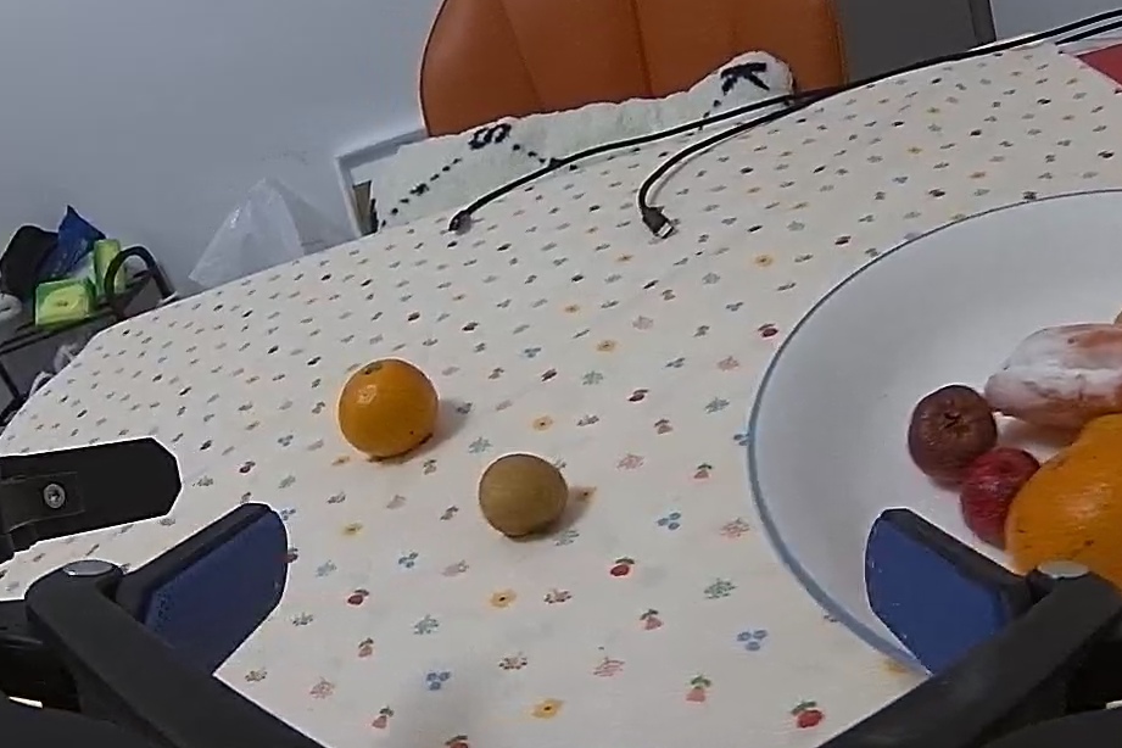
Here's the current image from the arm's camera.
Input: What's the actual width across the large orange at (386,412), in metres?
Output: 0.040 m
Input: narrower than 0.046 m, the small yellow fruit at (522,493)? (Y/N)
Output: Y
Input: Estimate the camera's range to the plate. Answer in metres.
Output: 0.279 m
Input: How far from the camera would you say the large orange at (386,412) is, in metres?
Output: 0.343 m
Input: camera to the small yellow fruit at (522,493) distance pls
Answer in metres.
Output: 0.281 m
